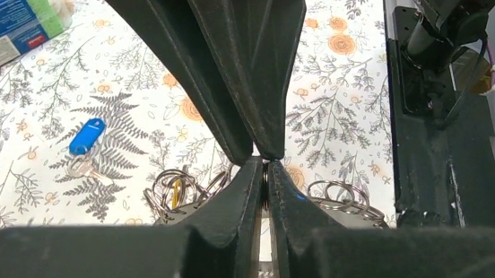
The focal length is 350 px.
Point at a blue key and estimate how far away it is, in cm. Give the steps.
Location: (92, 128)
Endpoints: (73, 154), (100, 119)
Size in pixels = √((100 - 73)² + (154 - 119)²) = 44 px
Real size ≈ 4.8 cm
Distance from the camera = focal length × real size / size in pixels = 350 × 4.8 / 44 = 38.2 cm
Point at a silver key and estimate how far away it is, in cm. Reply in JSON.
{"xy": [81, 167], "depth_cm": 37.4}
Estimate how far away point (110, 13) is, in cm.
49.9
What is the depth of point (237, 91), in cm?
13.2
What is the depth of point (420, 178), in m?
0.398
